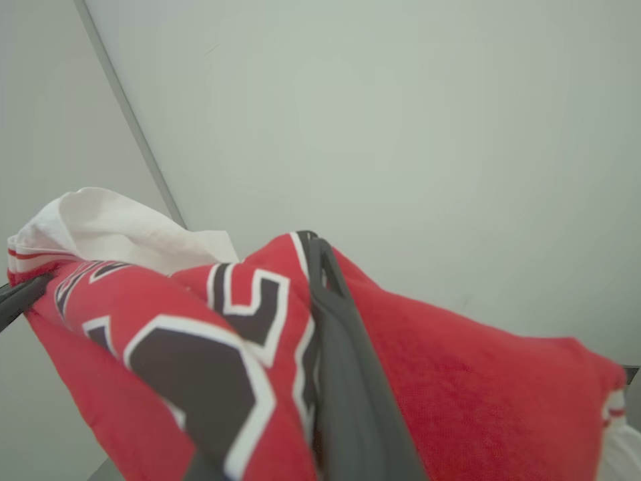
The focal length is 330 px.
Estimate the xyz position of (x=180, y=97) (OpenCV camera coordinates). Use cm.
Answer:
(-36.9, -37.8, 86.8)

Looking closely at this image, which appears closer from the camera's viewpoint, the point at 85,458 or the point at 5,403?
the point at 5,403

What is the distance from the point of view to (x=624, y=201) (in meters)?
0.560

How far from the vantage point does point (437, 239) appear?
0.722 meters

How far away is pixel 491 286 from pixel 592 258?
169mm

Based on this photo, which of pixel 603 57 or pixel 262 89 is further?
pixel 262 89

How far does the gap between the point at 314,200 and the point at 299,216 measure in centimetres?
6.5

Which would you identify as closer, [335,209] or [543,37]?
[543,37]

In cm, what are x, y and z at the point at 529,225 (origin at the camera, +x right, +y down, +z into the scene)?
(37.9, -2.6, 63.4)

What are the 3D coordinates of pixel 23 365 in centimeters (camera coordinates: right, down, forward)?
(-60.0, 25.1, 58.7)

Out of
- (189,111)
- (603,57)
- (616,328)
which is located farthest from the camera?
(189,111)

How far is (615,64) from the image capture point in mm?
504

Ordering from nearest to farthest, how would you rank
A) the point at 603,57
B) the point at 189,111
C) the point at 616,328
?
the point at 603,57
the point at 616,328
the point at 189,111

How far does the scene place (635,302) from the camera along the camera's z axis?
602mm

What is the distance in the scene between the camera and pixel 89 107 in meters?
0.793

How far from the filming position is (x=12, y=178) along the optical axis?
62.2 centimetres

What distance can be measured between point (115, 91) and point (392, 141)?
73.8 cm

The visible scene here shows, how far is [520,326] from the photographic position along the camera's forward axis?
0.710m

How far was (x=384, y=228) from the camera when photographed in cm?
76.6

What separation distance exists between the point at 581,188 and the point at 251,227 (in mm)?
733

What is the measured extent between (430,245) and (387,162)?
199 mm

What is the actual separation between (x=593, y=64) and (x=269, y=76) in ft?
1.849

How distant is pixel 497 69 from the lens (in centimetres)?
56.9
